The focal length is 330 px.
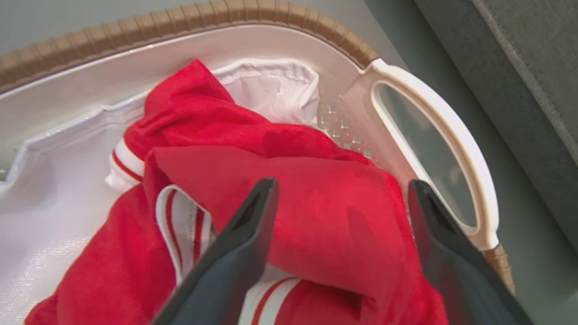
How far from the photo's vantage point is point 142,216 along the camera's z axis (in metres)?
0.17

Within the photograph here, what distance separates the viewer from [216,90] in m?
0.19

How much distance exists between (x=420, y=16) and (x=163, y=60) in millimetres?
356

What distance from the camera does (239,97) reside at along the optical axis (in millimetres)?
207

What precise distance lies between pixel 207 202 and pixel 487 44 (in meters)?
0.26

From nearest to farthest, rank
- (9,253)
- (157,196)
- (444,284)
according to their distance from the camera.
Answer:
(444,284)
(157,196)
(9,253)

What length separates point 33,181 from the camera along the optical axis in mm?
173

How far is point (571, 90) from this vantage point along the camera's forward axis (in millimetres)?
214

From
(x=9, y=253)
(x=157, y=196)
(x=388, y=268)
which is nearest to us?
(x=388, y=268)

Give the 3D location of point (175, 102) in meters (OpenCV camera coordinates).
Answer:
(-0.058, -0.032, 0.178)

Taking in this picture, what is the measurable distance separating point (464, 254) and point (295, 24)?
0.14 metres

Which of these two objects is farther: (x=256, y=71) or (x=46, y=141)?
(x=256, y=71)

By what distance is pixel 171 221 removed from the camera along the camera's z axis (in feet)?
0.55

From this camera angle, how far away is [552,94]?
0.745 ft

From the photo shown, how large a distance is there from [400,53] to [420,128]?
97mm

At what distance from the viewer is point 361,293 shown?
0.13 m

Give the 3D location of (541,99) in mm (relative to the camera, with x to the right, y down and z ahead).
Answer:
(206, -53, 238)

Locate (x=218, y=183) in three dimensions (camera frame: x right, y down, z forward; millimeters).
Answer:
(-31, 9, 153)

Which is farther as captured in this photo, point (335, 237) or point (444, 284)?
point (335, 237)

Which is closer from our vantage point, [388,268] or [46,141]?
[388,268]

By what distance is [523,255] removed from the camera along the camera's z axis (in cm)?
34.9

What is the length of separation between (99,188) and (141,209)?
0.05 meters

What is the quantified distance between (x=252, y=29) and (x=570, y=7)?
21.4 centimetres
